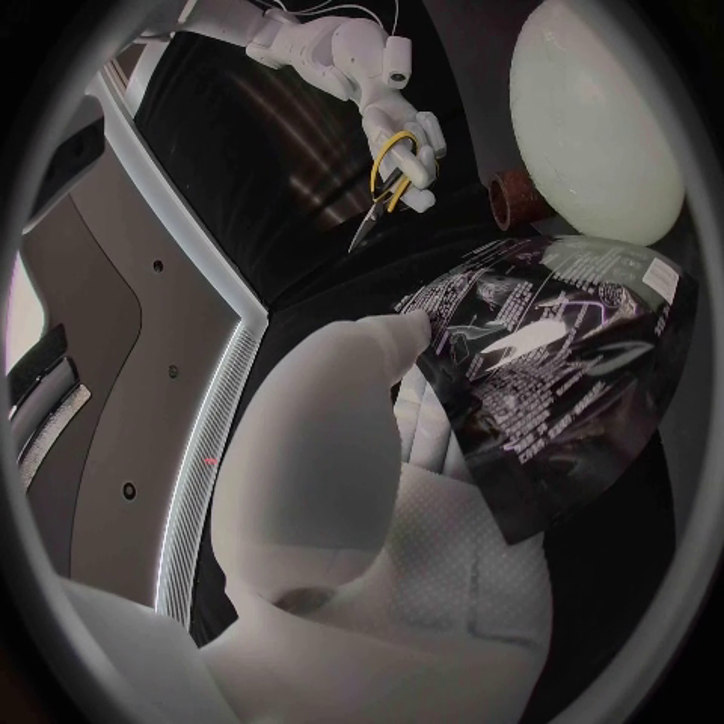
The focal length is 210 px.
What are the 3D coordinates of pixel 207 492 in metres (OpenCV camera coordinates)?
(-0.996, 0.669, 0.970)

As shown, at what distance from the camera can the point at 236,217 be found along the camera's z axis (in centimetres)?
106.8

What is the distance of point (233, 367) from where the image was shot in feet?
4.43

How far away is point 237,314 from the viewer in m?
1.37

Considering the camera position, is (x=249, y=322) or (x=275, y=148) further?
(x=249, y=322)

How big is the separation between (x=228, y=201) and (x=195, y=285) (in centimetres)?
50.1

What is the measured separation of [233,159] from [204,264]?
592mm

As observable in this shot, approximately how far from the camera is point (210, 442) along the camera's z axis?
108.7 cm

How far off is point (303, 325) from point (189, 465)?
1.05 m

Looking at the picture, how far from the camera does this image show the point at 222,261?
3.903 ft

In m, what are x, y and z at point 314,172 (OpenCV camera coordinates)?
(-0.284, -0.865, 0.968)

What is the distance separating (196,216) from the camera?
98.2 cm

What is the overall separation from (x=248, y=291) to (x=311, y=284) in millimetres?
503

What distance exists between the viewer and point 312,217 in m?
1.14

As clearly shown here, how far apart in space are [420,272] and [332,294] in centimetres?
56.7

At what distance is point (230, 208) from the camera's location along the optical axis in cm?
102.3

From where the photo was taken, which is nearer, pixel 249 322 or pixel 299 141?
pixel 299 141

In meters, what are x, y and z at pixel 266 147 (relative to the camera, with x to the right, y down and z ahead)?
(-0.554, -0.971, 0.842)

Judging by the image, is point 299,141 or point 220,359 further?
point 220,359

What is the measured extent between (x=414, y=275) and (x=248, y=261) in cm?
115.8

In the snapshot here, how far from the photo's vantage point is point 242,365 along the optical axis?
1.41 m
